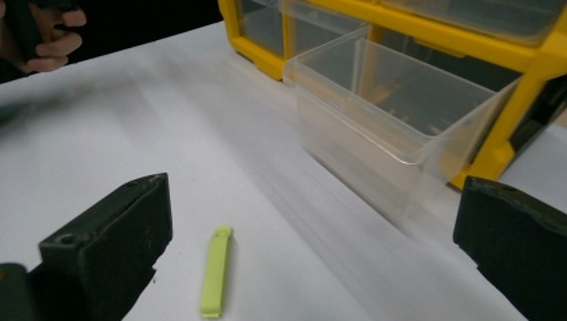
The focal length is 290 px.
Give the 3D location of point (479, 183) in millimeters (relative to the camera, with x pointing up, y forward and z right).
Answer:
(-6, 70, 48)

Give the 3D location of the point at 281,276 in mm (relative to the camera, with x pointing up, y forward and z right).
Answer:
(-81, 203, -1)

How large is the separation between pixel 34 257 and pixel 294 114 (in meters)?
0.269

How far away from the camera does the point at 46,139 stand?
13.14 inches

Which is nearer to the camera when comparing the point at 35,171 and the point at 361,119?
the point at 361,119

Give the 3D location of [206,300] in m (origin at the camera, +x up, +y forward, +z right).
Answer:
(-0.090, 0.187, -0.049)

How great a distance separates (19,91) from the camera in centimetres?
41.7

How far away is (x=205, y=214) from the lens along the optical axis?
24.4 cm

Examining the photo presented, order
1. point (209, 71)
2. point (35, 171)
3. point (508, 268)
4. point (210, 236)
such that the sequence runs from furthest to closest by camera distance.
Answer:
point (209, 71) > point (35, 171) > point (210, 236) > point (508, 268)

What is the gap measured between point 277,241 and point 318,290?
4.7 cm

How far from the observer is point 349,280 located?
198 mm

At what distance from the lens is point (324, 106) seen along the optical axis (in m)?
0.185

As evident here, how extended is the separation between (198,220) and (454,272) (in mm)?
194

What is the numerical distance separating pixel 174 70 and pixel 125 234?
41.4 centimetres

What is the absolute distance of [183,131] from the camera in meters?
0.327

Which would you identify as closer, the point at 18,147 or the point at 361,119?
the point at 361,119

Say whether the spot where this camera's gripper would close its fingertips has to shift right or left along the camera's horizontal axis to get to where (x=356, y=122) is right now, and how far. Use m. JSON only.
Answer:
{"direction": "right", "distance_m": 0.034}

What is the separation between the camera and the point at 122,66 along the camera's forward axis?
0.456 metres

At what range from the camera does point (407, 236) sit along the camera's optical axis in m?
0.218

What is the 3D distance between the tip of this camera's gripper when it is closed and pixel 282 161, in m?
0.171

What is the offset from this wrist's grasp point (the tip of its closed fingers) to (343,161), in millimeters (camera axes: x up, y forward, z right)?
(6, 110, 37)

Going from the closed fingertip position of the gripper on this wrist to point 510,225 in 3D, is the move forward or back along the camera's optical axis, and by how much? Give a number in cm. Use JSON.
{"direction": "back", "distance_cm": 5.1}

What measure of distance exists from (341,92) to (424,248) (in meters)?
0.129

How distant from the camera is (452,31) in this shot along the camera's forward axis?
19.2cm

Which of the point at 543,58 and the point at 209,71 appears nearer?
the point at 543,58

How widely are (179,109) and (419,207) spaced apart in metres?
0.287

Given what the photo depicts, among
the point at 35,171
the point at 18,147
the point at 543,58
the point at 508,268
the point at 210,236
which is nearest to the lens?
the point at 508,268
